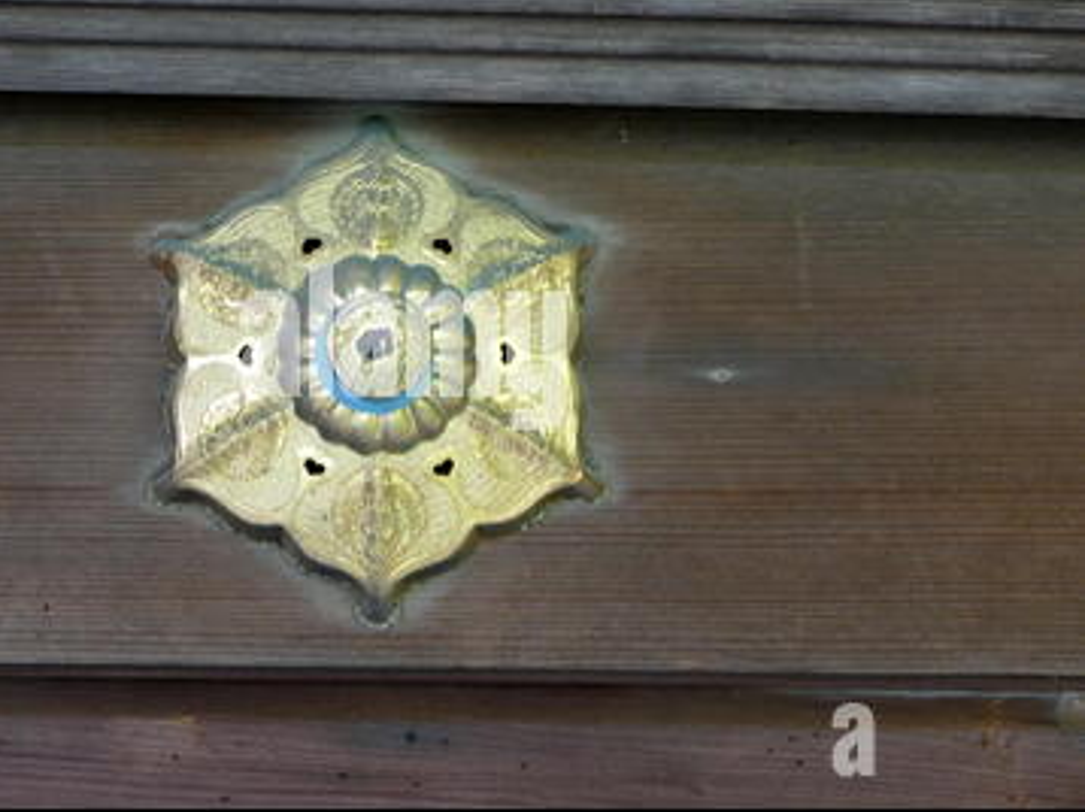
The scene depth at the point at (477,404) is 62 centimetres.
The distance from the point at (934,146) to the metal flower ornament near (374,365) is 19 centimetres.
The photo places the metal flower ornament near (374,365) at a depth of 62 centimetres.
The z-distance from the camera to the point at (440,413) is 62 centimetres.
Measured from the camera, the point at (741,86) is 61 centimetres away.
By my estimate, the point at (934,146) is 64 centimetres from the camera.
